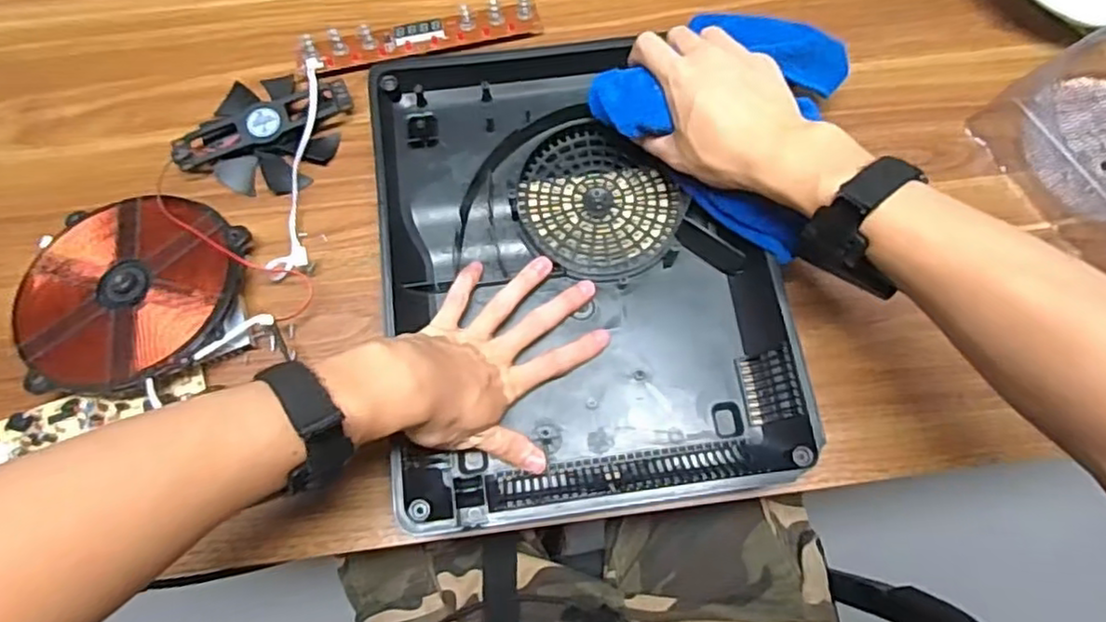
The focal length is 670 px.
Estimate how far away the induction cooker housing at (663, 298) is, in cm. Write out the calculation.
Endpoints: (602, 39), (602, 515)
Actual size ≈ 34.4 cm
Size in the image = 515 - 39 = 476 px
Depth = focal length · actual size / size in the image = 670 · 34.4 / 476 = 48.4 cm
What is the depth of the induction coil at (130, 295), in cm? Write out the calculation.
Endpoints: (15, 293), (241, 292)
Actual size ≈ 16.5 cm
Size in the image = √((241 - 15)² + (293 - 292)²) = 226 px
Depth = focal length · actual size / size in the image = 670 · 16.5 / 226 = 48.9 cm
